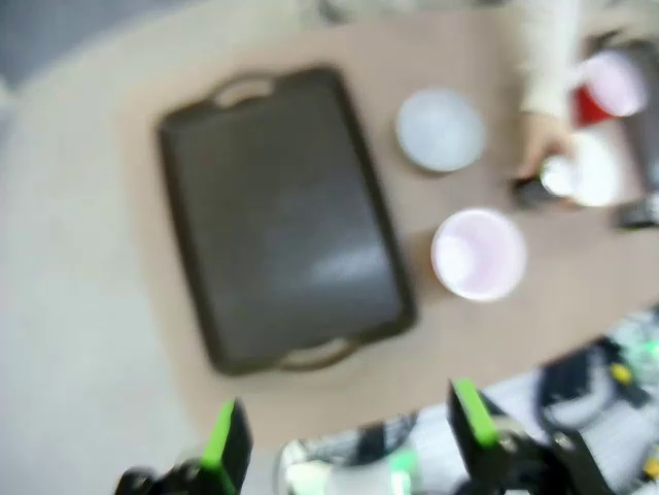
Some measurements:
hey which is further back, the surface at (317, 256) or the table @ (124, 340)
the table @ (124, 340)
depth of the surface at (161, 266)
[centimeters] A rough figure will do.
about 50 centimetres
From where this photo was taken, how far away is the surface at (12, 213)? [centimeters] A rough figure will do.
about 102 centimetres
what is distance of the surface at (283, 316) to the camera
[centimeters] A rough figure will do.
about 49 centimetres
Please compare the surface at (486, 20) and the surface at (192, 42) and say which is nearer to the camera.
the surface at (486, 20)
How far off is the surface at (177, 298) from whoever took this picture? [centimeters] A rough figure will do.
about 50 centimetres
